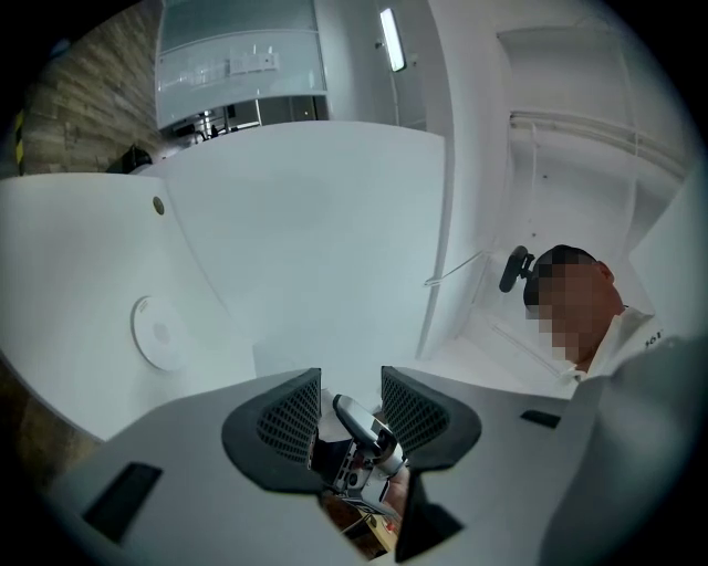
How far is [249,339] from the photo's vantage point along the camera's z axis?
753 millimetres

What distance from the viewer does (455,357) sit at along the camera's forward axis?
2166 mm

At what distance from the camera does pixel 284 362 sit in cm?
94.0

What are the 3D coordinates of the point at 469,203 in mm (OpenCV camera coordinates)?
(944, -665, 1145)

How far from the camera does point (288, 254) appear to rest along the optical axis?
68.4 centimetres

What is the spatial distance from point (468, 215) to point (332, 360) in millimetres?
1615

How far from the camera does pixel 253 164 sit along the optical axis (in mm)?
463

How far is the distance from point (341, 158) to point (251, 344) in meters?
0.991

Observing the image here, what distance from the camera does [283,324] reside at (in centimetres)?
82.5

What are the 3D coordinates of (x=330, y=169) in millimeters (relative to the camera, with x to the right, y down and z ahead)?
(-104, -474, 607)

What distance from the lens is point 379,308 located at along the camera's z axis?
1177 mm

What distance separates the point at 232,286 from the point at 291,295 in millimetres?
268

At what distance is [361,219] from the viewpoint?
787 mm

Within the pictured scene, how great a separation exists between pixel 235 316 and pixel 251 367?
0.247 metres

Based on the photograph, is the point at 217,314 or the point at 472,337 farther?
the point at 472,337

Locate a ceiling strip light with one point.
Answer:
(389, 39)

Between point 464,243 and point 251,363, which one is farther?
point 464,243

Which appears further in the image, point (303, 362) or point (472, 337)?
point (472, 337)
